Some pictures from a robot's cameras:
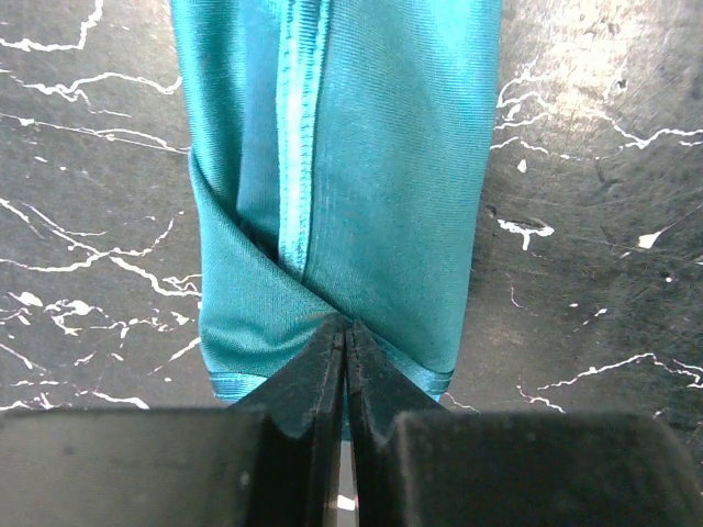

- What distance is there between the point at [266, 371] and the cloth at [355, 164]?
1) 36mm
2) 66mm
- 2
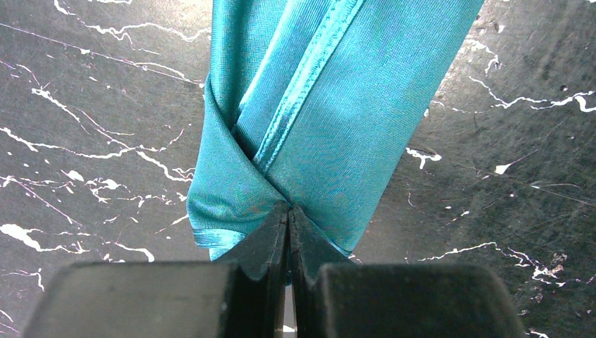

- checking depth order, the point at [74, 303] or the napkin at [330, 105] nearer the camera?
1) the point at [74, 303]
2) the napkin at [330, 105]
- 1
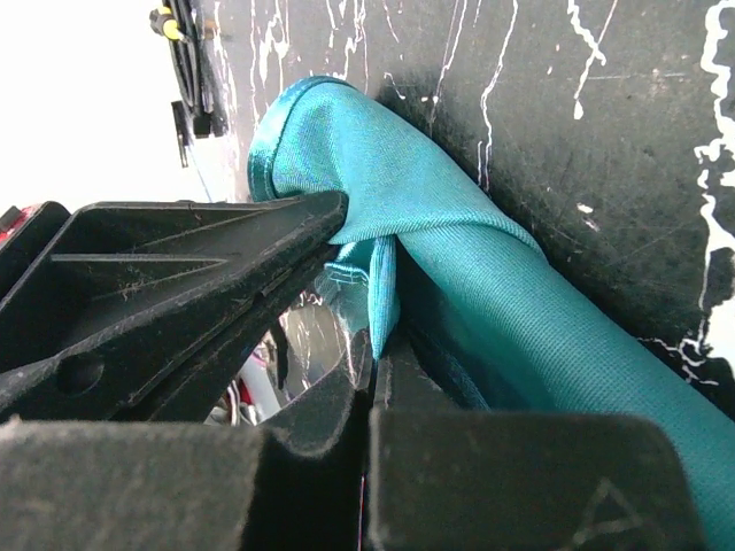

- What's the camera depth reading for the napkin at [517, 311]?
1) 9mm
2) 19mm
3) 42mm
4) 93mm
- 4
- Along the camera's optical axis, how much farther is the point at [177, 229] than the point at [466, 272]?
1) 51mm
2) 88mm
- 1
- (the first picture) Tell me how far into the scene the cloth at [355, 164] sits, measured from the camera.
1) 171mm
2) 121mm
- 2
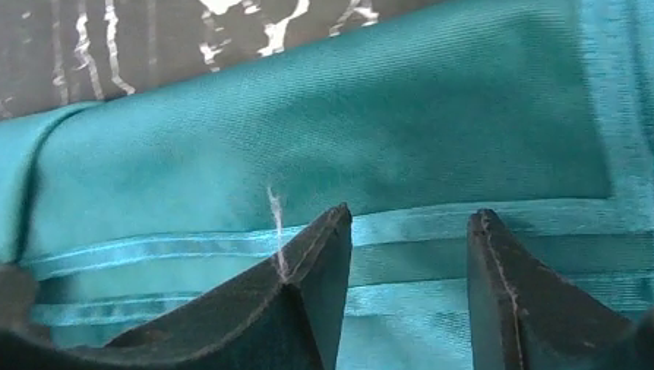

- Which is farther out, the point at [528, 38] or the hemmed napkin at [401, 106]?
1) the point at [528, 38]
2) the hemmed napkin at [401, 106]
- 2
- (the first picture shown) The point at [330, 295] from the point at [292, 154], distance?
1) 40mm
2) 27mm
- 1
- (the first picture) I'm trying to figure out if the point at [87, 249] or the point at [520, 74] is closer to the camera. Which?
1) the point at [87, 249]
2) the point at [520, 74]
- 2
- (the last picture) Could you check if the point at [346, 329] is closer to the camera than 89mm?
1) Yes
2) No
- 2
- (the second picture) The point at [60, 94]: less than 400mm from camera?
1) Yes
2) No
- 1
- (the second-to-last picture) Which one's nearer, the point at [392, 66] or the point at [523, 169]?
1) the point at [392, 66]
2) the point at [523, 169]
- 2
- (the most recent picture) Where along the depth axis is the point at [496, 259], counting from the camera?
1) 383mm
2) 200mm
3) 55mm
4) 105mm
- 4
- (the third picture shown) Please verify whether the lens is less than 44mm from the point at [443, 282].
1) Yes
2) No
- 2
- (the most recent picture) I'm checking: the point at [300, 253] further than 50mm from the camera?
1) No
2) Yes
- 2
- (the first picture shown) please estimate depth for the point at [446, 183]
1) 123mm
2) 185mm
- 1
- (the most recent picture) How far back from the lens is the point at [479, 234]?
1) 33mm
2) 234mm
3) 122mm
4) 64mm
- 3
